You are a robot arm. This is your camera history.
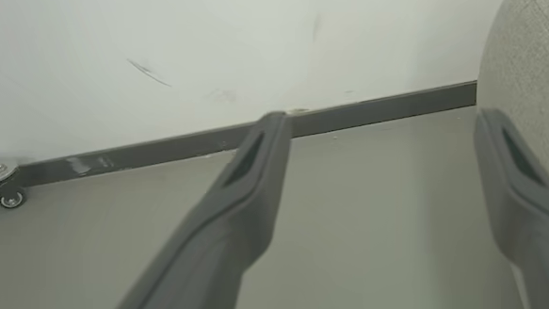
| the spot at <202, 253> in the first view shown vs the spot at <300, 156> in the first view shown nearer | spot at <202, 253> in the first view shown |
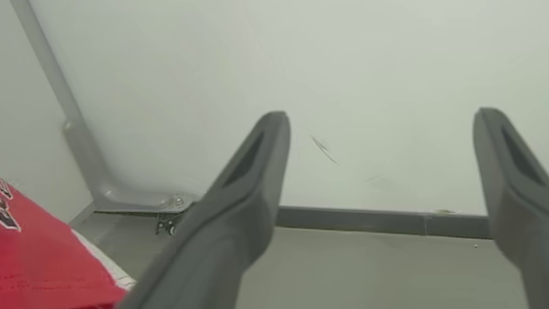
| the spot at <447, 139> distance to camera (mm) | 704 |
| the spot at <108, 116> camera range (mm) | 994 |
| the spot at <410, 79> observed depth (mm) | 679 |
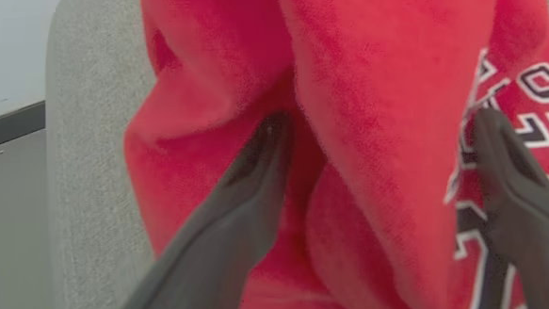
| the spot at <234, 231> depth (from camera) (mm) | 85 |
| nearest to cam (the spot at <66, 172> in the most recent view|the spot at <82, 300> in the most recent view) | spot at <82, 300> in the most recent view |
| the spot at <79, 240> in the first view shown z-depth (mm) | 806 |
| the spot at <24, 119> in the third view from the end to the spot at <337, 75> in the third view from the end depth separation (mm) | 137 |
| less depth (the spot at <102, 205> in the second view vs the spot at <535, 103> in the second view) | spot at <535, 103> in the second view |
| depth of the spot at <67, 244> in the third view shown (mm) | 205 |
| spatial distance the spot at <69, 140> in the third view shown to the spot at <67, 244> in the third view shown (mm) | 57 |
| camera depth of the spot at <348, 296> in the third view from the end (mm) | 578 |
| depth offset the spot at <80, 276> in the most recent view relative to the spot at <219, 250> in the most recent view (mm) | 113 |
